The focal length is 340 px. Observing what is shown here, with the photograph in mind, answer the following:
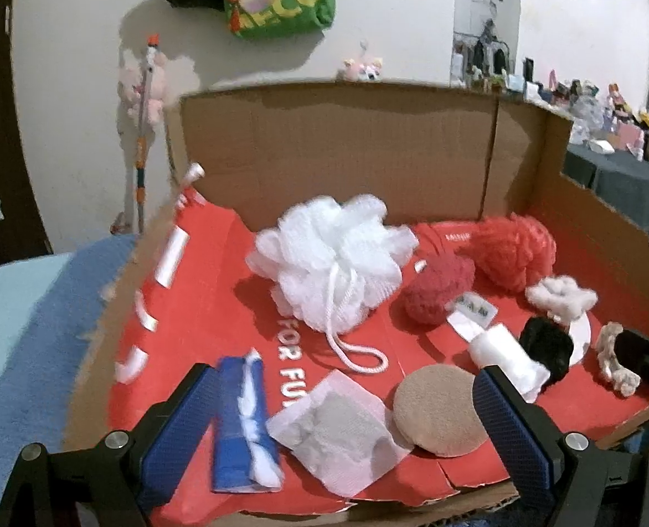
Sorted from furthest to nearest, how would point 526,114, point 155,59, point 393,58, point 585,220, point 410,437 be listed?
point 393,58 → point 155,59 → point 526,114 → point 585,220 → point 410,437

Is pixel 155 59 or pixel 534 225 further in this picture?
pixel 155 59

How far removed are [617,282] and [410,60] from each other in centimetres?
109.0

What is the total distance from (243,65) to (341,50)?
327 mm

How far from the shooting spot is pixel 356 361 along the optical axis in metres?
0.186

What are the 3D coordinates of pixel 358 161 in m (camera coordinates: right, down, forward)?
(0.028, -0.089, 0.287)

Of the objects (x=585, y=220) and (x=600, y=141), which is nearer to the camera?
(x=585, y=220)

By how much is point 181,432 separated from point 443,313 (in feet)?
0.539

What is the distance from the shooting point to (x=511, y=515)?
0.107 meters

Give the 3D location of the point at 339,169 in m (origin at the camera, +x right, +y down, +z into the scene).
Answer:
(0.013, -0.081, 0.289)

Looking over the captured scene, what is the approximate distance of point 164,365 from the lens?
161 millimetres

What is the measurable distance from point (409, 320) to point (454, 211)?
0.159 m

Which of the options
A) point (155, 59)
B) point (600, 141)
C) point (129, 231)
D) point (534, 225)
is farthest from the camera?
point (129, 231)

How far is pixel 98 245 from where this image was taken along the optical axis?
0.310m

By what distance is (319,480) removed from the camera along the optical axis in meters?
0.122

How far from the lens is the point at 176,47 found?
897mm

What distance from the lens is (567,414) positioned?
0.145 m

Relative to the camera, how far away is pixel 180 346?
17.5cm

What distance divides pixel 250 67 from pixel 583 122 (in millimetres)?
1084

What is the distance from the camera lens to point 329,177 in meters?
0.292

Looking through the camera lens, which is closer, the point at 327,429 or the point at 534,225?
the point at 327,429

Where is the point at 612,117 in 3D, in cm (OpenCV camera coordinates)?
(116.5, -62.1, 92.9)

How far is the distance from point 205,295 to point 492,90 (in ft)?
4.098
